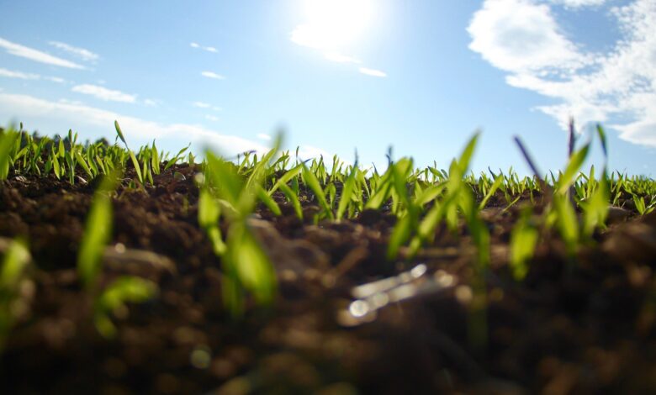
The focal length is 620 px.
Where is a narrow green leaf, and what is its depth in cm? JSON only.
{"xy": [317, 191], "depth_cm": 41.1}
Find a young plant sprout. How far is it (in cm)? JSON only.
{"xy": [94, 263], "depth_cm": 23.1}
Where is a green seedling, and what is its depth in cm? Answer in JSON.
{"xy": [239, 231], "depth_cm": 22.6}
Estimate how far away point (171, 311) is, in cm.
24.4
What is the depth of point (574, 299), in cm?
25.4
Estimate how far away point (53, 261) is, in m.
0.286
